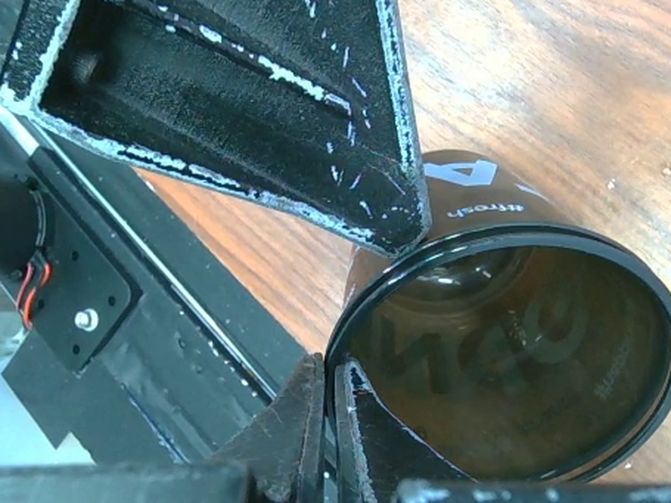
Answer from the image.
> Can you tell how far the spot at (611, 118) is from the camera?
25.8 centimetres
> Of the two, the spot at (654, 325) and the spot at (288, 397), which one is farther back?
the spot at (654, 325)
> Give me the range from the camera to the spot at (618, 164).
25.5 centimetres
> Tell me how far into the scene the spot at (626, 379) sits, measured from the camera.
15.4 centimetres
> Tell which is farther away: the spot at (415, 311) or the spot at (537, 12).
the spot at (537, 12)
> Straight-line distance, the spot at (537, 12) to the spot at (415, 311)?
16.8 centimetres
